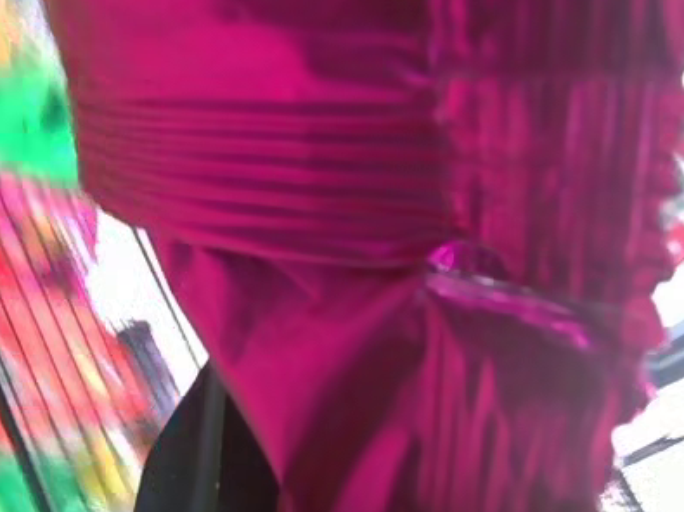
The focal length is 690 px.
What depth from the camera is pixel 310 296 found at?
65 millimetres

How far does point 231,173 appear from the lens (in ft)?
0.212

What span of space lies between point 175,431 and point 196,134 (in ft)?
0.102

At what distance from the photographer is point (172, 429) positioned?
71 millimetres

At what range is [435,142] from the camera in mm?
63

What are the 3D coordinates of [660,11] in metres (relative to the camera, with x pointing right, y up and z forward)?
(0.027, 0.020, 0.060)

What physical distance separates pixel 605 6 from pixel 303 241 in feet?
0.107

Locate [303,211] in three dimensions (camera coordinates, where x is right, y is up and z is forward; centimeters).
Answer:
(-0.4, 0.4, 6.4)

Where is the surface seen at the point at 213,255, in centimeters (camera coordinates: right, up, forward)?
(-1.3, 0.0, 6.6)

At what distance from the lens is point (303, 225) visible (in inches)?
2.53

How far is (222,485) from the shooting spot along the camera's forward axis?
0.064 metres

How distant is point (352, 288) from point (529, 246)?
1.6 centimetres

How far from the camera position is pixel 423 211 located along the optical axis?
6.4 cm

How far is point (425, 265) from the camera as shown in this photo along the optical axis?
6.5 cm

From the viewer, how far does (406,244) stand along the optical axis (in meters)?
0.065

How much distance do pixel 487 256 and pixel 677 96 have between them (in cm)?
2.1
